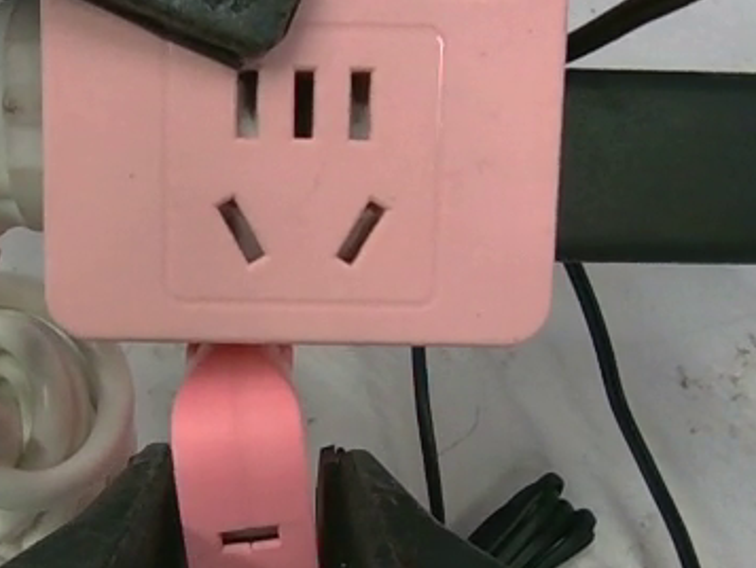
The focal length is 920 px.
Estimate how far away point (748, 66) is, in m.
0.248
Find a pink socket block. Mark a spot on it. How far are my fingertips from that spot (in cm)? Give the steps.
Where the fingertips would meet: at (256, 463), depth ~ 14.9 cm
Pink socket block: at (297, 202), depth ~ 10.7 cm
Ahead = object depth - fingertip depth = 10.7 - 14.9 = -4.2 cm
Right of the fingertips ~ 0.6 cm
Down from the fingertips ~ -3.5 cm
Distance = sqrt(ahead**2 + right**2 + down**2) = sqrt((-4.2)**2 + 0.6**2 + (-3.5)**2) = 5.5 cm
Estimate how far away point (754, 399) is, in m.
0.219
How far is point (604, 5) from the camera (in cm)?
26.4
